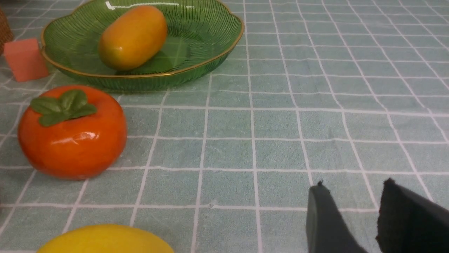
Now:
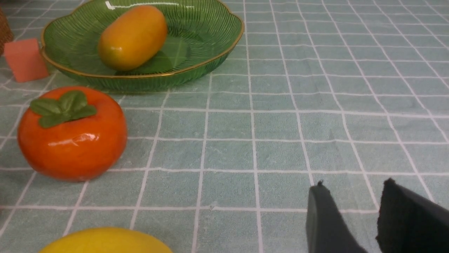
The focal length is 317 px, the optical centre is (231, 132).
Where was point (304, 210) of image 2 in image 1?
[303, 209]
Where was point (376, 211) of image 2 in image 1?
[376, 210]
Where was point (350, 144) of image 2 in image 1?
[350, 143]
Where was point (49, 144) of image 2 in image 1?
[49, 142]
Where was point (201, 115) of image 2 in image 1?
[200, 113]
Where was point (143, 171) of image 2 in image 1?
[142, 170]
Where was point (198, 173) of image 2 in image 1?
[198, 171]
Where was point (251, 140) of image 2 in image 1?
[250, 139]
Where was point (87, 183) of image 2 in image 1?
[86, 181]
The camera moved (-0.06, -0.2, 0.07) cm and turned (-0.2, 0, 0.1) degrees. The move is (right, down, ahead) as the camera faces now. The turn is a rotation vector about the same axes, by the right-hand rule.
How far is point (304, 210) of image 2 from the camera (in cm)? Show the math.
Same point in image 1: (303, 209)
Lens distortion: small
With the camera's turn undone = (303, 209) rotated by (0.2, 0, -0.1) degrees = (303, 208)
Shift in y = 208 − 210 = -2 px, too small to triangulate
Depth by eye ≈ 25.4 cm
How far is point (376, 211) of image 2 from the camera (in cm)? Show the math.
Same point in image 1: (376, 210)
Lens distortion: small
With the camera's turn undone = (376, 210) rotated by (0.2, 0, -0.1) degrees = (376, 209)
Shift in y = 209 − 211 = -2 px, too small to triangulate
Depth by eye ≈ 25.5 cm
